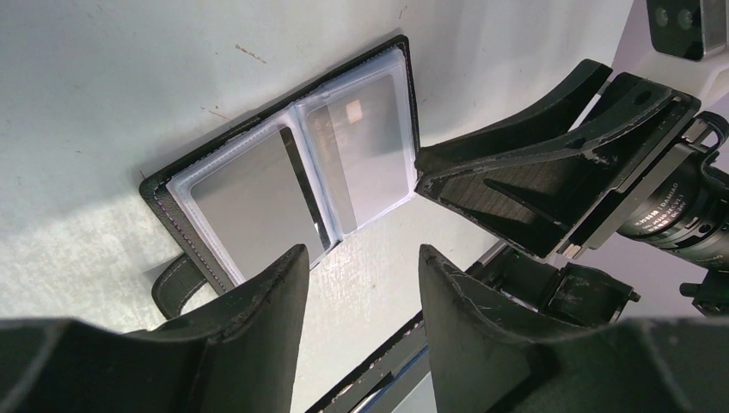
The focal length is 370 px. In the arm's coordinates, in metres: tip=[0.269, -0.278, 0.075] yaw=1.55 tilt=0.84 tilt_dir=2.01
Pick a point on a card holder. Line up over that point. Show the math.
Card holder: pixel (307, 172)
Going straight down, the gripper lands at: (275, 198)
Offset right in the picture ≈ 0.021 m
Offset up in the picture ≈ 0.007 m
Picture right, in the arm's axes = (cos(yaw), sin(yaw)) = (cos(1.55), sin(1.55)) = (0.021, 1.000)
Picture up, in the arm's axes = (-sin(yaw), cos(yaw)) = (-1.000, 0.021)
Move = offset right · picture right + offset up · picture up = 0.021 · (0.021, 1.000) + 0.007 · (-1.000, 0.021) = (-0.007, 0.021) m
New position = tip + move = (0.269, -0.278) + (-0.007, 0.021) = (0.262, -0.257) m
Distance to move = √((-0.007)² + 0.021²) = 0.022 m
Lined up already (within 0.02 m)? 0.022 ≥ 0.02, so no
